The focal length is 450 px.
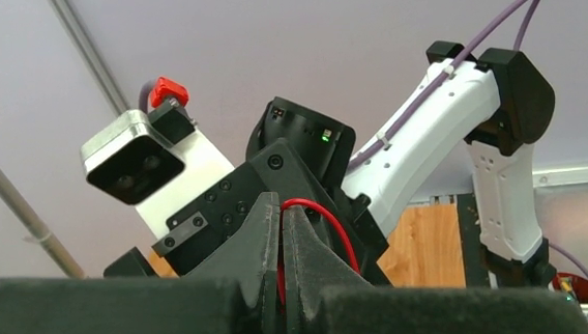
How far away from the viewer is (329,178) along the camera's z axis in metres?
0.326

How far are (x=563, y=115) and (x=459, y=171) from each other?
22.4 centimetres

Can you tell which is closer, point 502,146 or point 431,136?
point 431,136

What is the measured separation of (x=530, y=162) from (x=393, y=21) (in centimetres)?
38.5

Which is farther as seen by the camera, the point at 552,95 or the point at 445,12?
the point at 445,12

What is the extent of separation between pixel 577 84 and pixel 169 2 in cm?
76.3

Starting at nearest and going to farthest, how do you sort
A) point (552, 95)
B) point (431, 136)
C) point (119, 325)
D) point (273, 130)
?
point (119, 325), point (273, 130), point (431, 136), point (552, 95)

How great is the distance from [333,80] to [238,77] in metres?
0.197

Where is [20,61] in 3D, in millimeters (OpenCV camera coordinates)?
(-501, -192, 793)

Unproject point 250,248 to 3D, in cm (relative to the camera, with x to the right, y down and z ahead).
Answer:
(-1.0, 1.8, 9.9)

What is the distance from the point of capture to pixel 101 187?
23.3 cm

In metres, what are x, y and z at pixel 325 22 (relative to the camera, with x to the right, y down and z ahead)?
(0.057, -0.264, 0.809)

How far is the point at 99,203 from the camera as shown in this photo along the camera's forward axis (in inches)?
37.05

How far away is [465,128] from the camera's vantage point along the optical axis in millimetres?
419

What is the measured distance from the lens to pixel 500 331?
3.3 centimetres

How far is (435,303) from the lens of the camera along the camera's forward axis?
34 mm

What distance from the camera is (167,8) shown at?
2.794 ft

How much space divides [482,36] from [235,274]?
1.539ft

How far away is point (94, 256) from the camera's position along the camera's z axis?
0.915 metres

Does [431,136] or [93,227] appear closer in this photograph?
[431,136]

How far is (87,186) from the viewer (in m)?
0.917

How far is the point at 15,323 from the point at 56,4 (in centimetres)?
101.3

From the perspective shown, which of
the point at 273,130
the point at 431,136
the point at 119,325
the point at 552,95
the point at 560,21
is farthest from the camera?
the point at 560,21
